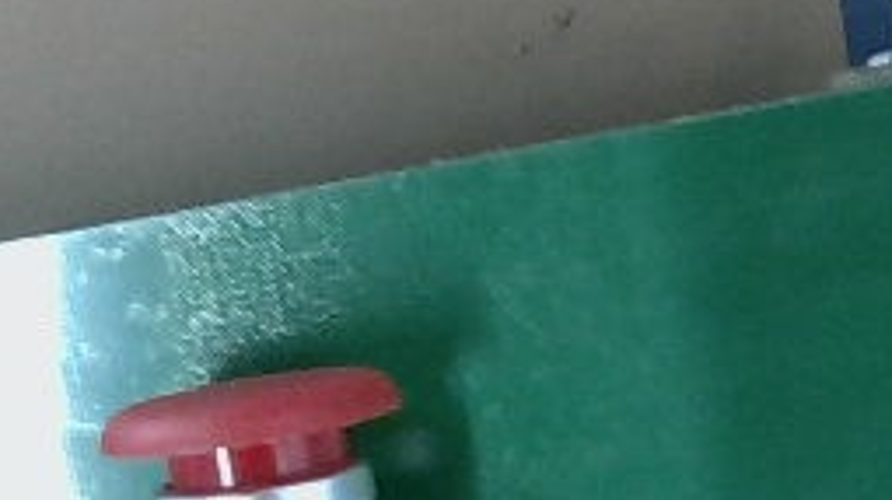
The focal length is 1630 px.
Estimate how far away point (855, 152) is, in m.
0.228
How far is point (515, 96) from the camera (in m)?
0.302
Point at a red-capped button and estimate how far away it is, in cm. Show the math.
Pixel: (274, 428)
Endpoints: (107, 454), (384, 414)
Apparent size = sqrt((384 - 107)**2 + (454 - 414)**2) = 280 px
Physical size ~ 3.8 cm
Distance = focal length * physical size / apparent size = 1630 * 3.8 / 280 = 22.1 cm
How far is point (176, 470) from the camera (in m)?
0.224
